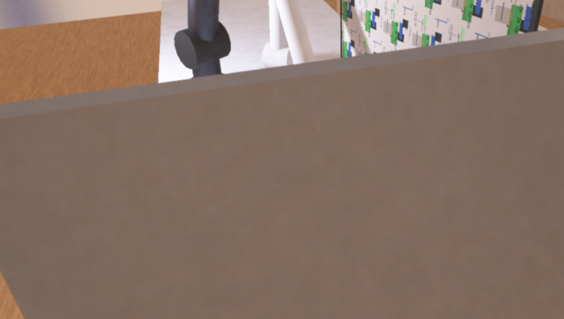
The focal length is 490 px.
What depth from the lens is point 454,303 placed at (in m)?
0.424

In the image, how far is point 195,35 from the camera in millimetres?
1250

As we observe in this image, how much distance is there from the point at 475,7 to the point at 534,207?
0.502 metres

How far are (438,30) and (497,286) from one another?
0.573 meters

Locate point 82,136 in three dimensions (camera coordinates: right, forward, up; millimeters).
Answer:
(-112, 279, 13)

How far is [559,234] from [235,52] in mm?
1364

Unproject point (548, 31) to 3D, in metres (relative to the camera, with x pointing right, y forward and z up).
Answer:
(0.175, 0.321, 0.084)

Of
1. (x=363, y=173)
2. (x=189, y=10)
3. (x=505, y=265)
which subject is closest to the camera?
(x=363, y=173)

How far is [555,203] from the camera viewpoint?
384 millimetres

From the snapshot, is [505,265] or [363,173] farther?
[505,265]

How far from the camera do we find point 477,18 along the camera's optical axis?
786mm

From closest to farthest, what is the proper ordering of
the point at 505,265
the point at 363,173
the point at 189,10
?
the point at 363,173
the point at 505,265
the point at 189,10

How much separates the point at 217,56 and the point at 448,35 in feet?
2.132

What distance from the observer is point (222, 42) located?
4.241 ft

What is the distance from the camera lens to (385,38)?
3.374 ft

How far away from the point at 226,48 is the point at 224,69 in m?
0.221

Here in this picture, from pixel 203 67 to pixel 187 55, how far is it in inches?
2.05

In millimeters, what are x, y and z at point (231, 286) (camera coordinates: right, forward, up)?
(-37, 362, -93)

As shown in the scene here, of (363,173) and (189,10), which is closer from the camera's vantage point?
(363,173)

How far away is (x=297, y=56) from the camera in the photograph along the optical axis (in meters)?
1.102

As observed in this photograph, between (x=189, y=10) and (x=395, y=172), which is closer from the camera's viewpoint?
(x=395, y=172)

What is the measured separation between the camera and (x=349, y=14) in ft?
3.710

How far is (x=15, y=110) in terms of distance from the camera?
27.2 centimetres
